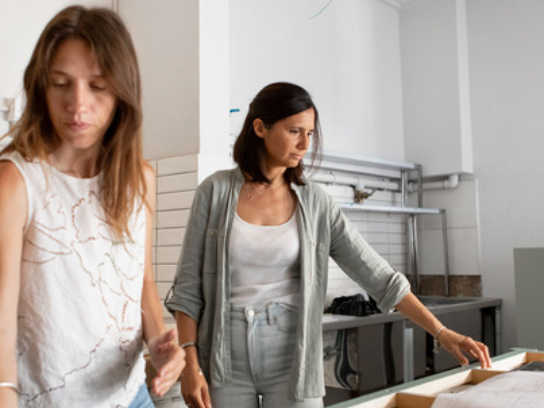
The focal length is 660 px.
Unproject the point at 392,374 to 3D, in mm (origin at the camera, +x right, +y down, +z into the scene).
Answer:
(536, 763, 2902)

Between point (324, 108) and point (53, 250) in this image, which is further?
point (324, 108)

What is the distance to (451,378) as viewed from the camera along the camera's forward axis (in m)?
1.20

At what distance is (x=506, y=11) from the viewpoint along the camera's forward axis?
397 cm

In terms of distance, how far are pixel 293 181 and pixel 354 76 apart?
93.8 inches

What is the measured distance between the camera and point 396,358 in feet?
9.64

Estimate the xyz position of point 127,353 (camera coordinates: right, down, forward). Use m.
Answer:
(-0.21, 0.22, 0.95)

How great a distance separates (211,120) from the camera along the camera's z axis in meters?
2.46

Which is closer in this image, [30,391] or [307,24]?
[30,391]

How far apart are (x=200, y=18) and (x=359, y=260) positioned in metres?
1.27

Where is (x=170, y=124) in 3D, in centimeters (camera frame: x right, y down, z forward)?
(-39, -30, 252)

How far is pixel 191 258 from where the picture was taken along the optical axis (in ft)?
4.86

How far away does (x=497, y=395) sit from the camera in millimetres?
1012

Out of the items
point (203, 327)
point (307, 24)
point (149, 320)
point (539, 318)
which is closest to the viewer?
point (149, 320)

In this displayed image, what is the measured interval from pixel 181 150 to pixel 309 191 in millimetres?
1023

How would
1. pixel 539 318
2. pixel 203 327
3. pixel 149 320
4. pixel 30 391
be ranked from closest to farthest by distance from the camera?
pixel 30 391, pixel 149 320, pixel 203 327, pixel 539 318

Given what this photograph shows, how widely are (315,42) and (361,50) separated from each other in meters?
0.43

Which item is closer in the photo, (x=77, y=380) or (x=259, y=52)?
(x=77, y=380)

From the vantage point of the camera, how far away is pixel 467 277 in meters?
3.94

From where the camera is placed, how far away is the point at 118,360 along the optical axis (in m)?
0.93

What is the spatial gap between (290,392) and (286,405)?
0.11 ft

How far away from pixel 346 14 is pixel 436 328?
272cm

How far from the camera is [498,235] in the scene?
12.8ft
